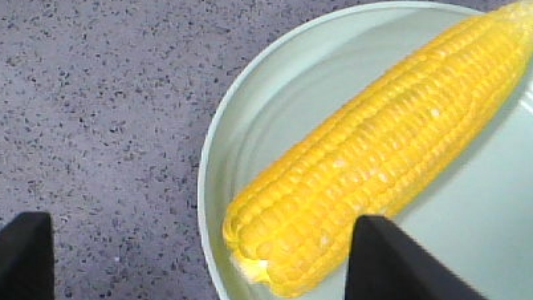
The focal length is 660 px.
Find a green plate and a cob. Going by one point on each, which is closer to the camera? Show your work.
Green plate: at (525, 217), depth ~ 29.1 cm
Cob: at (371, 157), depth ~ 25.8 cm
Comparison: 25.8 < 29.1
Answer: cob
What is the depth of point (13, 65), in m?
0.341
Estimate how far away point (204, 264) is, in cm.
29.0
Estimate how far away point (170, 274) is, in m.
0.288
